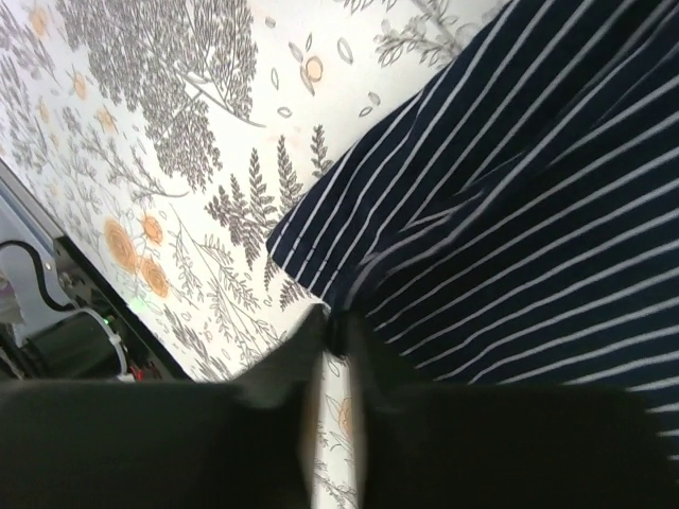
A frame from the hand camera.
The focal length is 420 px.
[request] left or right of the gripper, the striped cloth seen at (499, 225)?
[reply] Right, I think.
[request] What's the range from the camera to the striped cloth seen at (499, 225) (millimetres)?
[reply] The depth is 116 millimetres.
